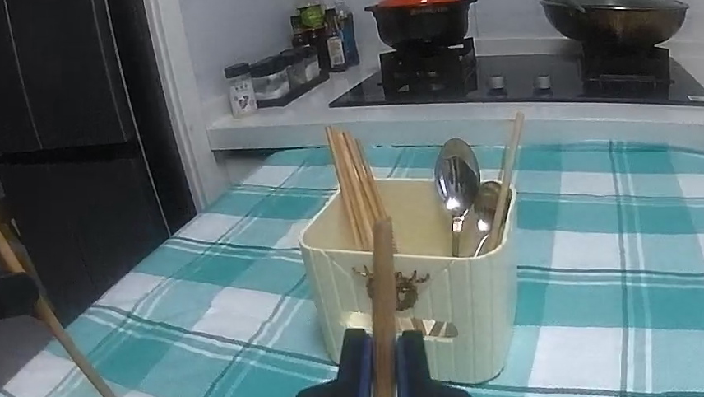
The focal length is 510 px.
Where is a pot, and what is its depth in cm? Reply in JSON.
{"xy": [428, 16], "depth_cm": 98.8}
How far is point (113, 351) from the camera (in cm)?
47.5
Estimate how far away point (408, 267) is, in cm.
34.9
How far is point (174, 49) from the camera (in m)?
0.890
